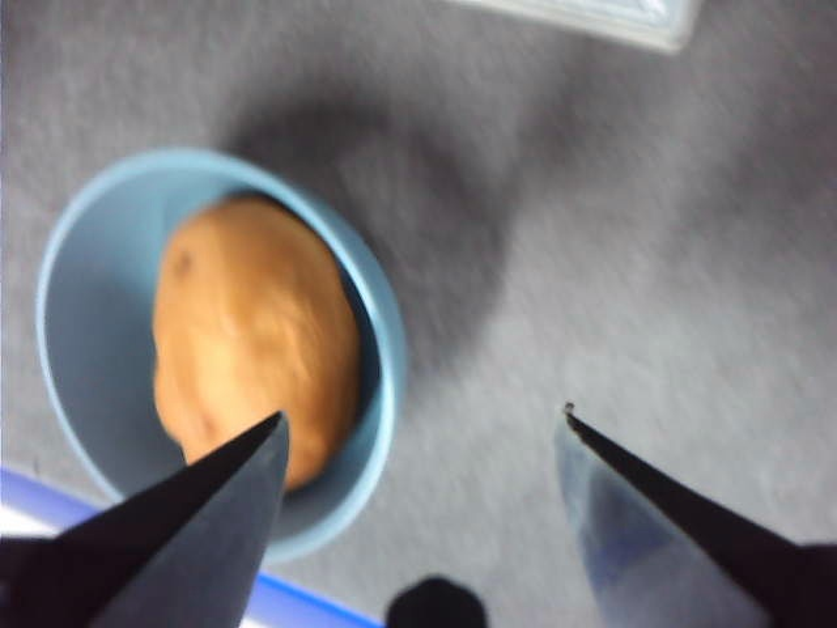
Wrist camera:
Which direction, left or right, aligns the end effector with the orange-brown potato at <256, 339>?

Left.

Relative to the gripper, how far over to the left or right is the blue bowl at <97, 281>? Roughly is fine.

Left 111mm.

depth from camera for the orange-brown potato at <256, 339>
Roughly is fine.

167mm.

Camera frame question: should the TCP go up or down to point at the blue bowl at <97, 281>?

Up.

How much more forward travel do the fingers need to be level with the blue bowl at <97, 281>? Roughly is fine.

74mm.

